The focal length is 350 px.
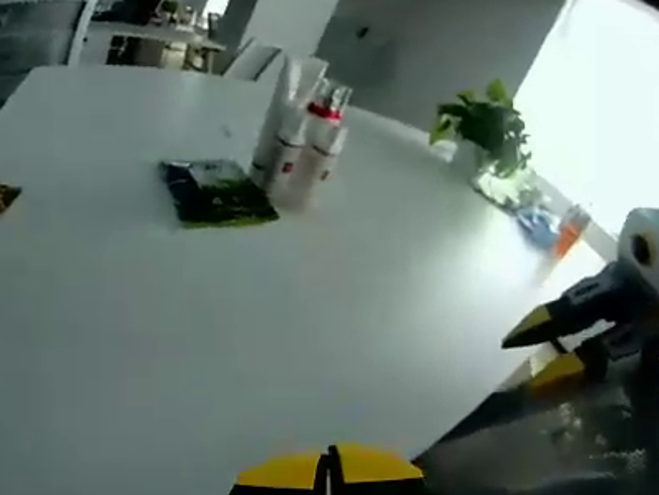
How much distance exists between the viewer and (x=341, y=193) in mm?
553

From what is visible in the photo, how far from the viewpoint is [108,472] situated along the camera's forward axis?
0.132m

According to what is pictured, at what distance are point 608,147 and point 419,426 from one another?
2594mm

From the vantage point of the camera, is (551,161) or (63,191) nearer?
(63,191)

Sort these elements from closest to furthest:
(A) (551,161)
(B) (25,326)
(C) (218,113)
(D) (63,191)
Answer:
(B) (25,326), (D) (63,191), (C) (218,113), (A) (551,161)

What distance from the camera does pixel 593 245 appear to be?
1.922m

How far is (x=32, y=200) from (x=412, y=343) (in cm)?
41.7

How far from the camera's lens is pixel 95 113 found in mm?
484

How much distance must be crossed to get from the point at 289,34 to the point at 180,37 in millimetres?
917

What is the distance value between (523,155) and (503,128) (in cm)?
12.9

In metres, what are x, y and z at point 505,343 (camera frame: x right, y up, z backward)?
(0.140, -0.072, -0.247)

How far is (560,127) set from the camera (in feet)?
6.773

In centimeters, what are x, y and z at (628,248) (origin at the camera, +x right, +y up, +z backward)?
(23.0, 0.7, -19.9)

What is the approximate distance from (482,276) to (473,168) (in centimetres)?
71.8

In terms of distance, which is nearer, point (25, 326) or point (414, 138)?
point (25, 326)

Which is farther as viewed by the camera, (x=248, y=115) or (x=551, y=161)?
(x=551, y=161)

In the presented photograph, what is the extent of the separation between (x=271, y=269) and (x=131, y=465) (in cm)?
21.7

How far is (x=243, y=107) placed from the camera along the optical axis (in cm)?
78.7

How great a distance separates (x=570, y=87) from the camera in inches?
76.66

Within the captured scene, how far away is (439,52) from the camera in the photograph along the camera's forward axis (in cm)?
261.1

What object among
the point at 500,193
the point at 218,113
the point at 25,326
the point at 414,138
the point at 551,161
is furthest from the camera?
the point at 551,161

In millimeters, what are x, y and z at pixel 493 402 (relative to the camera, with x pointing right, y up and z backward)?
(161, -147, -291)

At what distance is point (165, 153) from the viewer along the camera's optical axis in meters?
0.444
